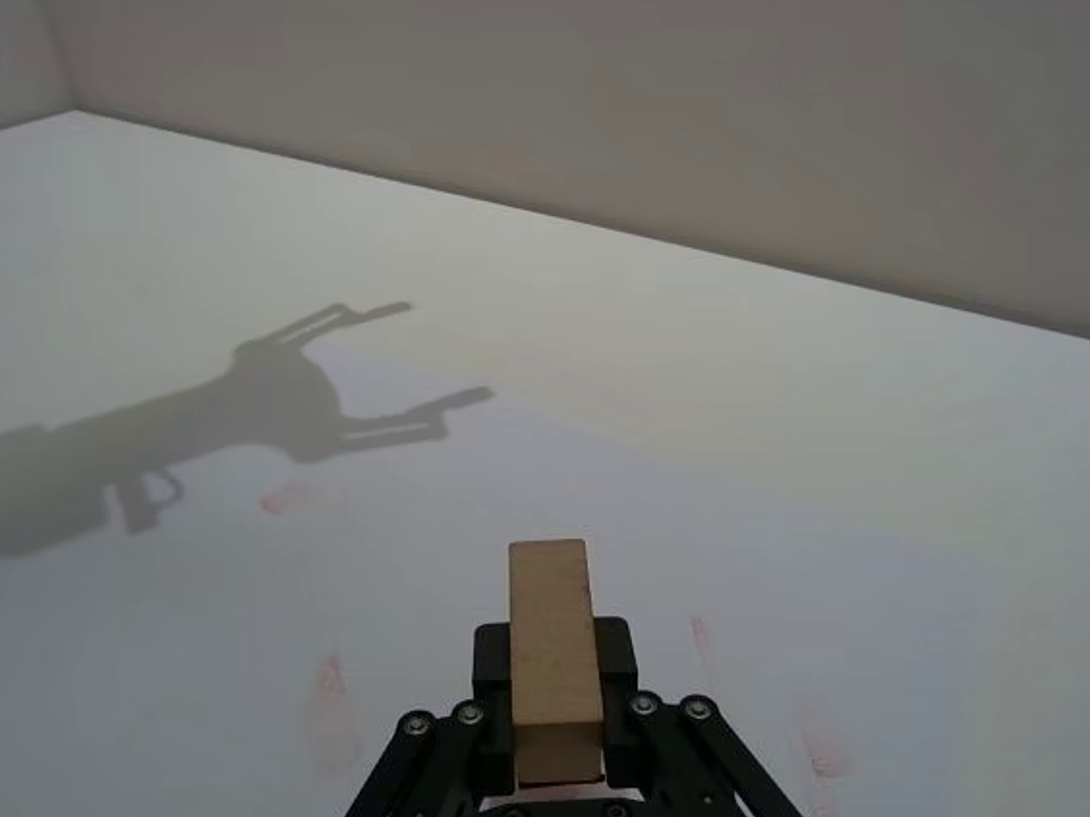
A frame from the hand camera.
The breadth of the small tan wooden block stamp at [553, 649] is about 0.019 m.
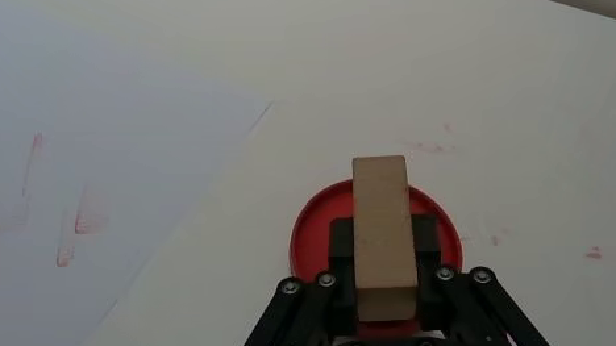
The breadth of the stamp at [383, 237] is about 0.018 m.
